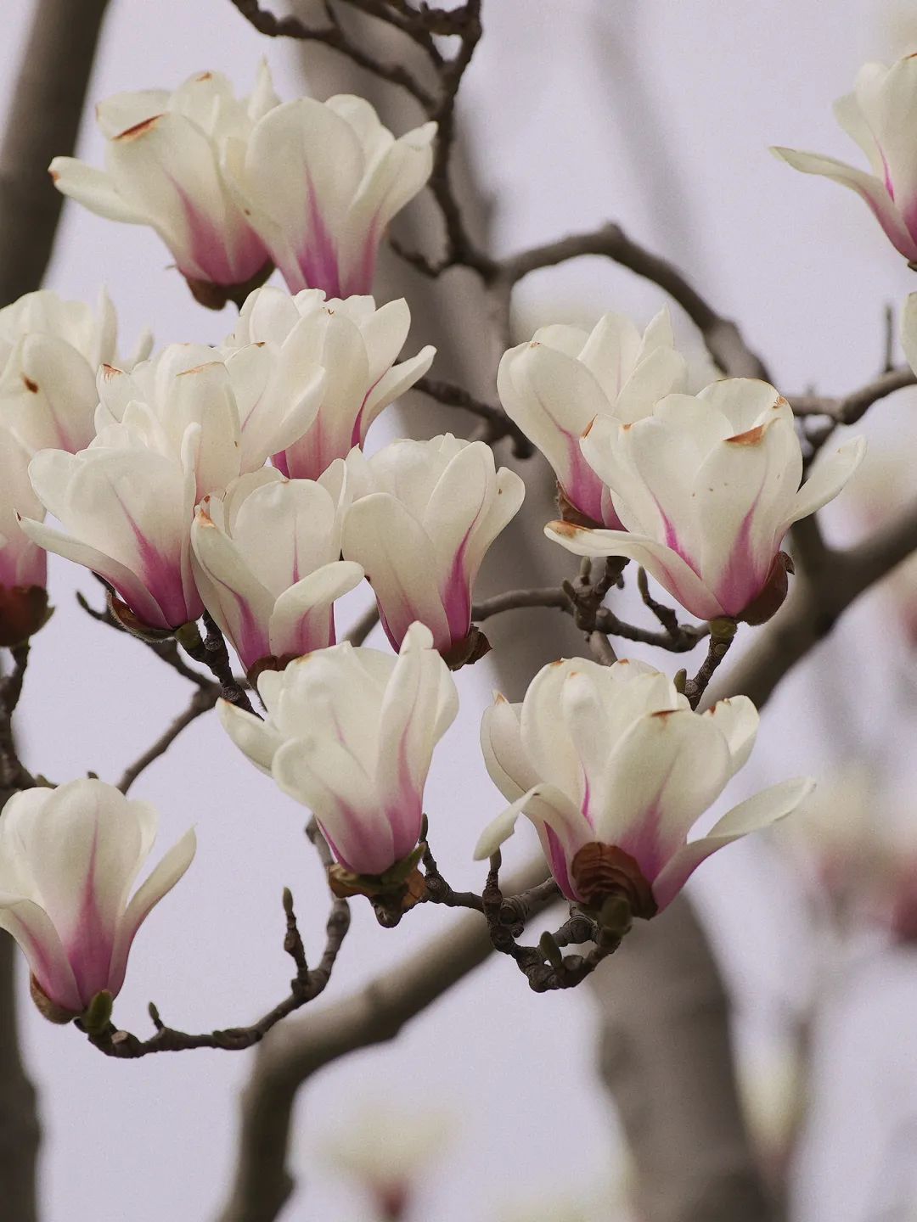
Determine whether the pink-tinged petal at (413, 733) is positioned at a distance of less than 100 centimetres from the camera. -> Yep
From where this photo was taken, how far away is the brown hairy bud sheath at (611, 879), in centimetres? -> 59.7 centimetres
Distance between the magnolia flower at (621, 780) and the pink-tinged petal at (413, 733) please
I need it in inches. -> 2.2 inches
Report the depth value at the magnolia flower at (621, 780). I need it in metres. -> 0.579 metres
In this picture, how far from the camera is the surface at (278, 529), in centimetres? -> 61.5 centimetres
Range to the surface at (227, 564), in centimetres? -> 61.7 centimetres
